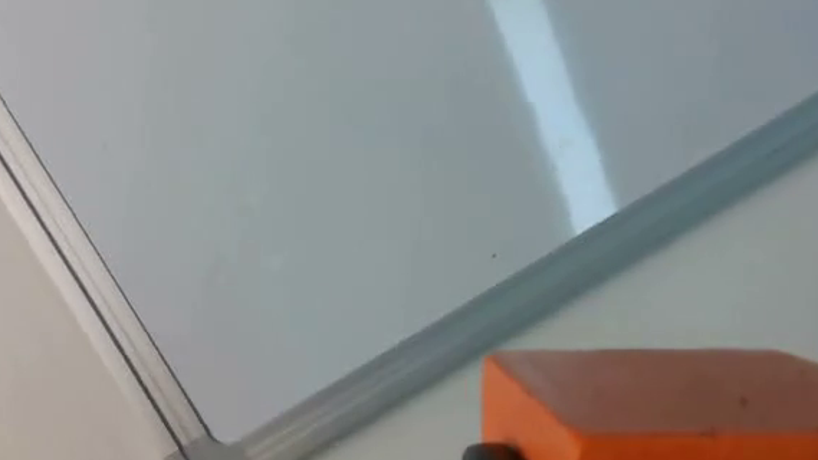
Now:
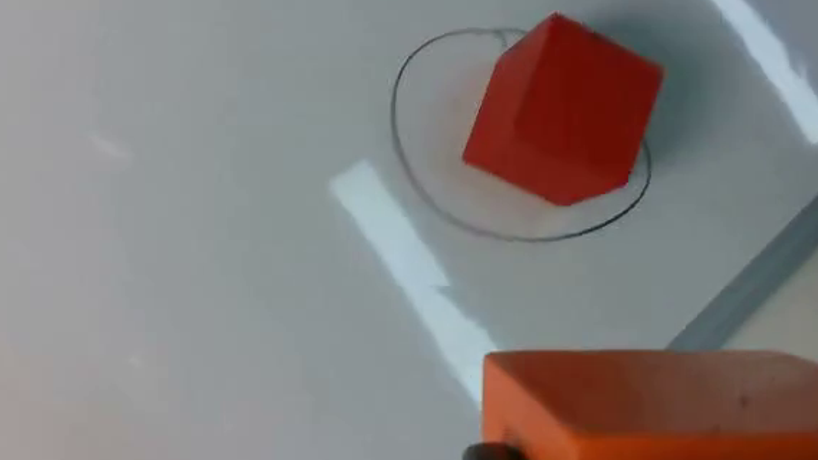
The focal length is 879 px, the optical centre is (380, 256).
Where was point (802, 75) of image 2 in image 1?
out of view
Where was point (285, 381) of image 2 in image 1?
out of view
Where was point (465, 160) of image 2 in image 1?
out of view
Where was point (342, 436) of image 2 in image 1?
[568, 32]
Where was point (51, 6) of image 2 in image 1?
out of view
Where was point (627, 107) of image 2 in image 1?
out of view
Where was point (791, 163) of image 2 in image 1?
out of view
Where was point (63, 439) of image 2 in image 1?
out of view
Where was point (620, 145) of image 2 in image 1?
out of view
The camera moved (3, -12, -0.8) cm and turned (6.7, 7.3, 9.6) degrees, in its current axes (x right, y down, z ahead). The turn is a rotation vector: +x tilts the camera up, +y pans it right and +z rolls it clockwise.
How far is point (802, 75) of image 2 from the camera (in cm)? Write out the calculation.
Same point in image 1: out of view, so can't triangulate
Depth by eye ≈ 42.4 cm
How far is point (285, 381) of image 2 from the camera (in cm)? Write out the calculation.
Same point in image 1: out of view, so can't triangulate
Depth by eye ≈ 34.0 cm
